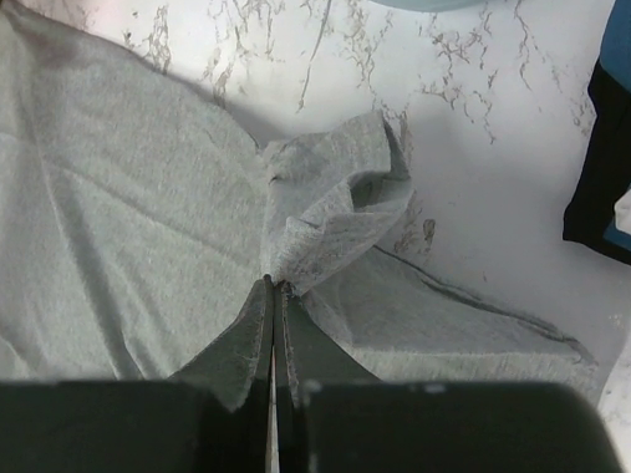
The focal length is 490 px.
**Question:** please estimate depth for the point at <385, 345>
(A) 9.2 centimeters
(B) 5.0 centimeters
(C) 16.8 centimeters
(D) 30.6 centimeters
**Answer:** D

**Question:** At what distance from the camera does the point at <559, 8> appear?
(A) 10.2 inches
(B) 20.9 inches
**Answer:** A

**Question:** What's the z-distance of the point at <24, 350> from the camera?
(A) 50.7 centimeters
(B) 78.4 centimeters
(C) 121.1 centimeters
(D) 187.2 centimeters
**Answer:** A

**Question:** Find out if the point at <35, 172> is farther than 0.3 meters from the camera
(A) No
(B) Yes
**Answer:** B

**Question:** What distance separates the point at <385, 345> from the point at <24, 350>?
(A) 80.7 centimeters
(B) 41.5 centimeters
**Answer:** B

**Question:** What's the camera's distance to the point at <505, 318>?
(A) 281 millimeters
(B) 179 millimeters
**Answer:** A

